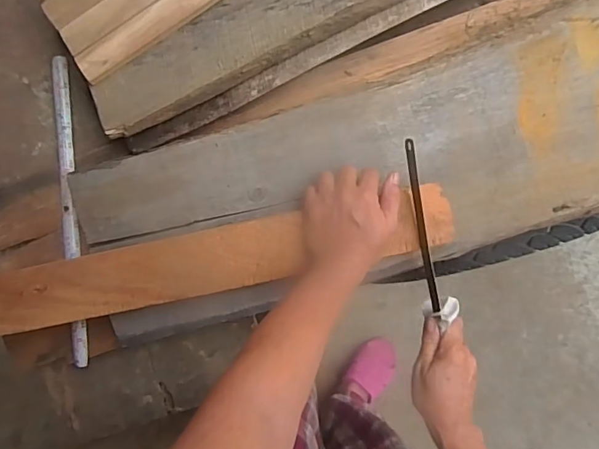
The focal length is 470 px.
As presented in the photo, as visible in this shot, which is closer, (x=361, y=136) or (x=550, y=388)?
(x=361, y=136)

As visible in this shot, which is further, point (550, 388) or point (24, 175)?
point (550, 388)

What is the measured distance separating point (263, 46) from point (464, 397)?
44.5cm

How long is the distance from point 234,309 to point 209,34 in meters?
0.318

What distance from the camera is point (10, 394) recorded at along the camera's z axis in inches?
55.01

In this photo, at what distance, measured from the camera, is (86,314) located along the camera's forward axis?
0.545m

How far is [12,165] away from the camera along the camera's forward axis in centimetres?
60.4

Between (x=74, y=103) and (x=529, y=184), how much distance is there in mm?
561

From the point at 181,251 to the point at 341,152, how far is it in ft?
0.713

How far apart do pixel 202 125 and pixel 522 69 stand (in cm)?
37.1

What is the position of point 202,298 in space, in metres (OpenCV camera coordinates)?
(-0.115, 0.088, 0.549)

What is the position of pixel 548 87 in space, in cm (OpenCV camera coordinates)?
(27.9, -15.3, 54.5)

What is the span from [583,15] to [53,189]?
653 mm

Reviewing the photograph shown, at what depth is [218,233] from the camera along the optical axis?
0.522 m

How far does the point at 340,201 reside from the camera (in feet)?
1.606

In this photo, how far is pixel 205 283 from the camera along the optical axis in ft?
1.743

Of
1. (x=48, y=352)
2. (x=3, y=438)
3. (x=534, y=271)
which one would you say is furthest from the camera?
(x=3, y=438)

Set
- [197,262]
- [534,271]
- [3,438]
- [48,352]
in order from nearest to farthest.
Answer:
1. [197,262]
2. [48,352]
3. [534,271]
4. [3,438]

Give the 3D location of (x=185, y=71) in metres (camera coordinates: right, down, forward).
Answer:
(-0.129, -0.172, 0.531)

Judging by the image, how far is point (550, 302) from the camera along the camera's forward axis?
1196 millimetres

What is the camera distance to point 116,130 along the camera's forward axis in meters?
0.531

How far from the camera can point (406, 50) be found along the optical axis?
58.9cm
